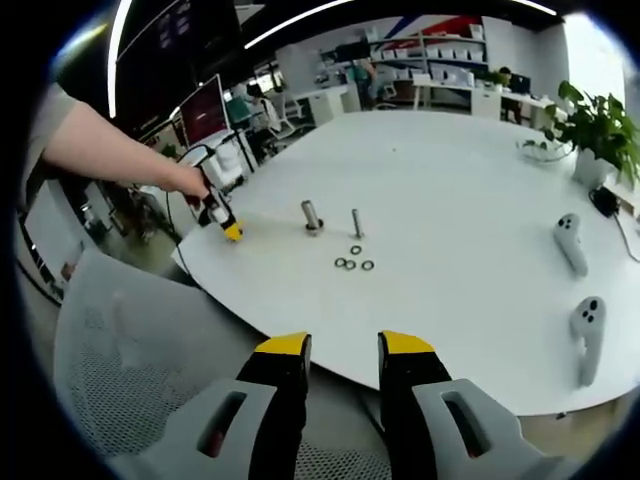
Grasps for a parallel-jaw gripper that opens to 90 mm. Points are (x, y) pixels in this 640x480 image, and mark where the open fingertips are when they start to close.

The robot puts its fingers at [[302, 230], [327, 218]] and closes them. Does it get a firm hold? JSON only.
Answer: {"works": false, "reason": "misses"}

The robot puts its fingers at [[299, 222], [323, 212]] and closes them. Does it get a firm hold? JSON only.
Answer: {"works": true}

